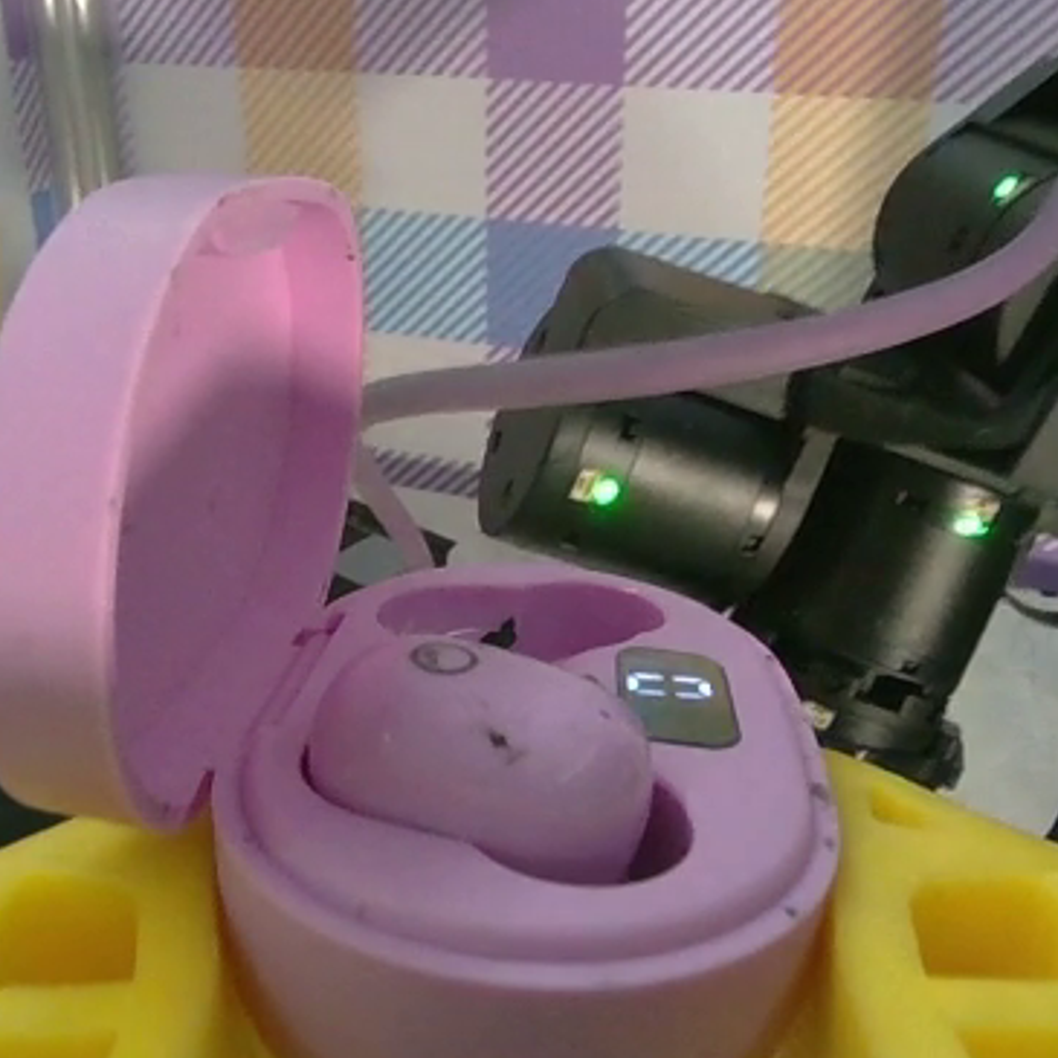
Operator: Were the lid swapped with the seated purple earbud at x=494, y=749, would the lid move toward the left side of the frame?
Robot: No
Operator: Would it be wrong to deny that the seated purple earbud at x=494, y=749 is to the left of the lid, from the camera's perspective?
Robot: No
